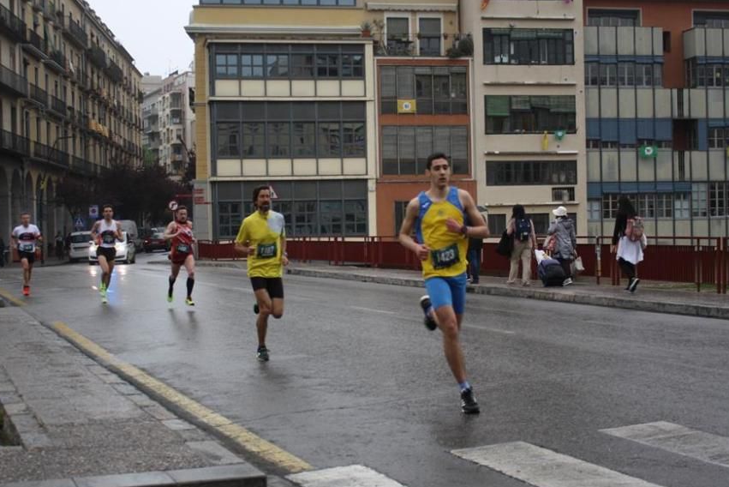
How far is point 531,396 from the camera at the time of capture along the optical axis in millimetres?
7803

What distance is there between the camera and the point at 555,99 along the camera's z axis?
177 ft

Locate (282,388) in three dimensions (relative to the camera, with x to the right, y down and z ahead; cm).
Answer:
(-71, 125, 853)

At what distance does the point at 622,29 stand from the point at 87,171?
41981mm

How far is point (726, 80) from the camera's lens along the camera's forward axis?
55.8 m

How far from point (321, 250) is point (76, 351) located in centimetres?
2595

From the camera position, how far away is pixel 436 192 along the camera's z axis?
7.73 metres

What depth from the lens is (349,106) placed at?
52.0 meters

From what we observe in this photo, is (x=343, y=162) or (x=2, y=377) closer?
(x=2, y=377)

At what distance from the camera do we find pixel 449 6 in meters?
54.5

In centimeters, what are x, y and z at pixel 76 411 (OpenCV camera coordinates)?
(-203, 118, 695)

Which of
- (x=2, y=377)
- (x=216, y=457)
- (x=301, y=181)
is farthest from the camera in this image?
(x=301, y=181)

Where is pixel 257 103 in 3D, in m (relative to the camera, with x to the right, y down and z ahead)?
(-5.49, -7.19, 50.70)

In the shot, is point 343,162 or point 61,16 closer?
point 343,162

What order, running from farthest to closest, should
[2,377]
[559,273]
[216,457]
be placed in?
[559,273] → [2,377] → [216,457]

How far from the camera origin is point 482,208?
3124cm

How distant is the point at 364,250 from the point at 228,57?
21096 mm

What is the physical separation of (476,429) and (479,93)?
4751cm

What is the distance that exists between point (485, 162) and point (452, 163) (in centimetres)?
175

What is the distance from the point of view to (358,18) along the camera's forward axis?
53067 mm

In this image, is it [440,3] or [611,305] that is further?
[440,3]

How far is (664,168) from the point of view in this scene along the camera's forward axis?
54.8 metres

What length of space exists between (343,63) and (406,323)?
130ft
